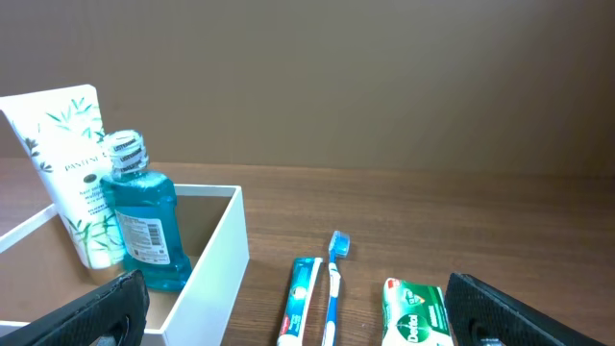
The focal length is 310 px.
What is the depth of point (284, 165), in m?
0.645
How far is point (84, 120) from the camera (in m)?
0.297
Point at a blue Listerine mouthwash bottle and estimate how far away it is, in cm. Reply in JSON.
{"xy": [137, 187], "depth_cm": 28.2}
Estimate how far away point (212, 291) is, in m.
0.269
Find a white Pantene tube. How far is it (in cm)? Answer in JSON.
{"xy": [54, 118], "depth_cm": 27.8}
